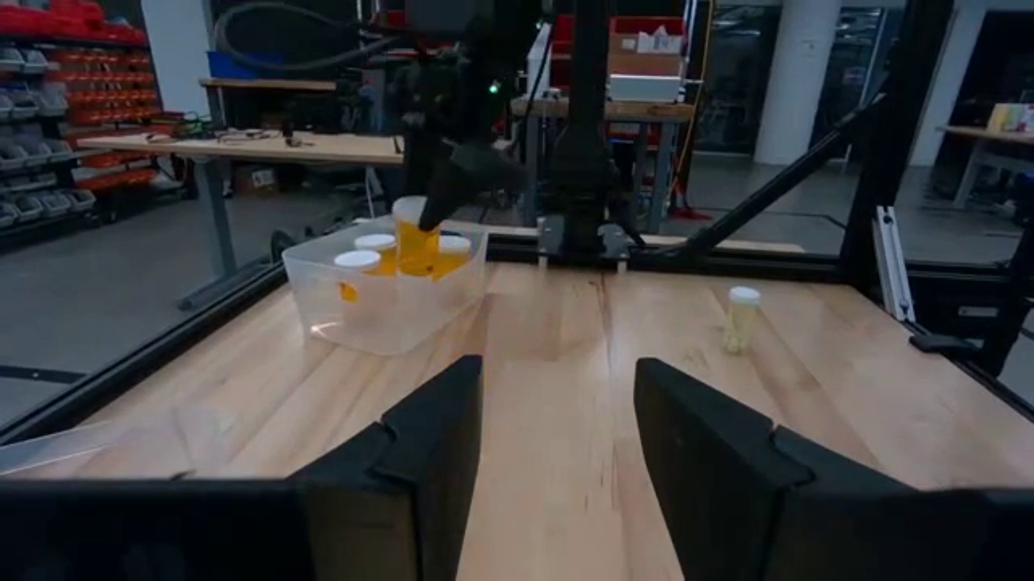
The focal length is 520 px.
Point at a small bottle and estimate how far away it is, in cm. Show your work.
Location: (745, 297)
Endpoints: (737, 351), (745, 287)
Size in pixels = √((745 - 737)² + (351 - 287)²) = 64 px
Physical size ≈ 6.5 cm
Distance from the camera = focal length · physical size / size in pixels = 520 · 6.5 / 64 = 52.8 cm
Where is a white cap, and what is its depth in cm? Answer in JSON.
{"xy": [375, 241], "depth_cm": 57.2}
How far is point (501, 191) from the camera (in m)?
0.45
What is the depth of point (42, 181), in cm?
377.1
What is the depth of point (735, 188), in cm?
476.7
